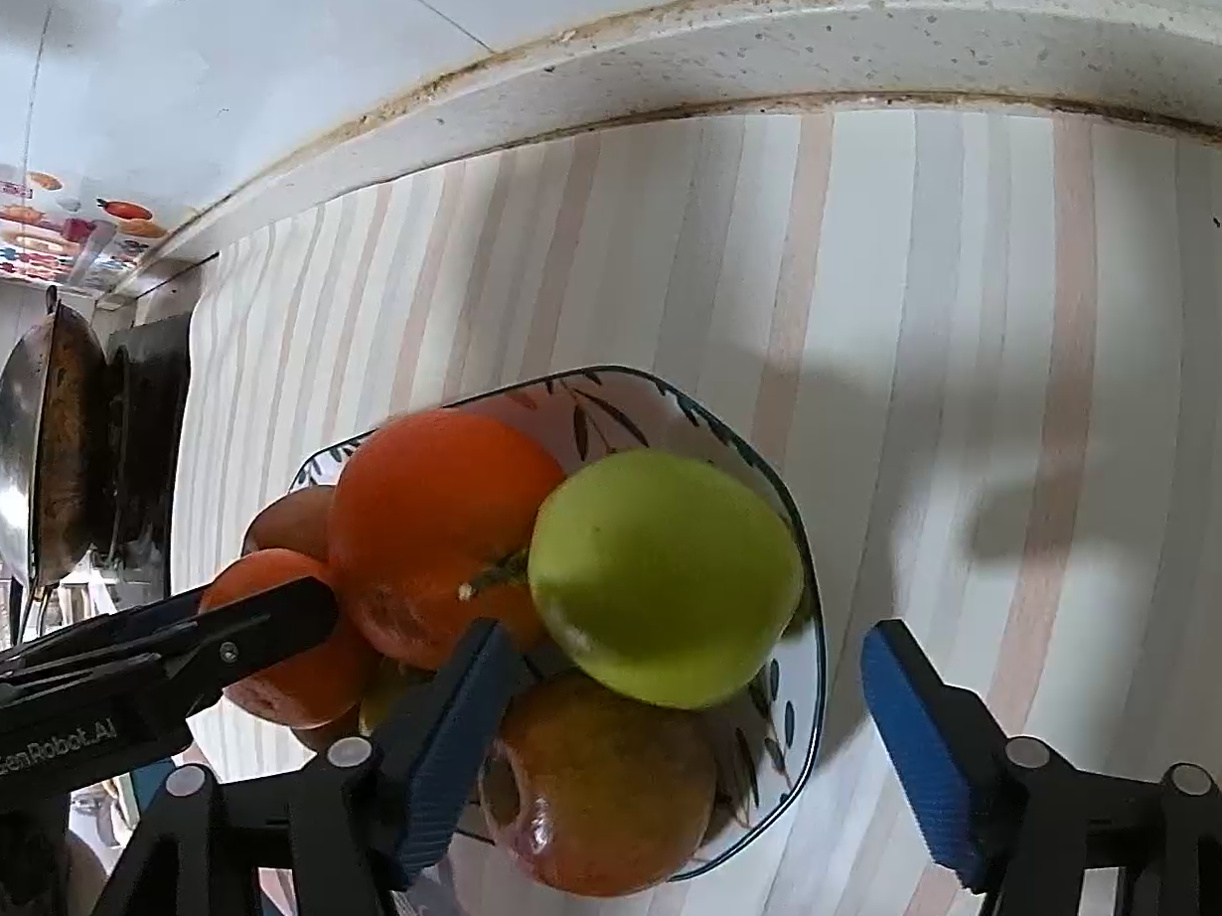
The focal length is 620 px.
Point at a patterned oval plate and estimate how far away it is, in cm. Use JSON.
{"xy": [587, 415], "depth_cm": 18.6}
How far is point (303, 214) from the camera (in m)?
0.336
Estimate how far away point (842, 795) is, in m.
0.160
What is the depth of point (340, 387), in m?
0.288
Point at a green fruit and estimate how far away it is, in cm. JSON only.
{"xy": [665, 576], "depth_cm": 11.7}
